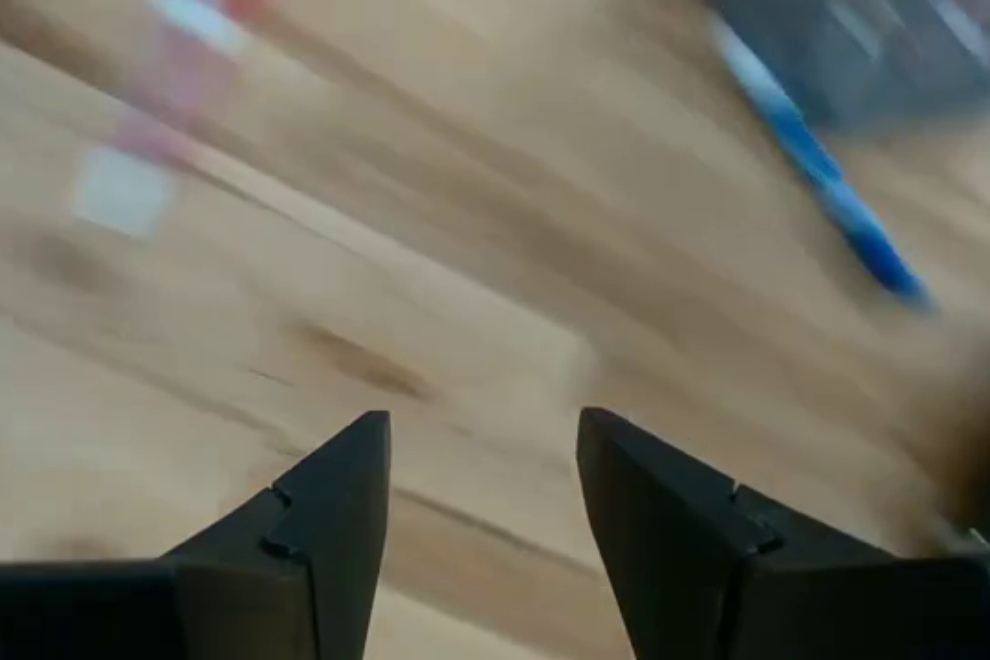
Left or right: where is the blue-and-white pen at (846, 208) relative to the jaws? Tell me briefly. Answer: Right!
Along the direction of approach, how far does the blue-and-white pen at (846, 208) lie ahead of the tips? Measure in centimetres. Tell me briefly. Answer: Still 16.3 centimeters.
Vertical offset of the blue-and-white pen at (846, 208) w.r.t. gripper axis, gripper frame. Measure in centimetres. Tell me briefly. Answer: A correction of 1.5 centimeters up.
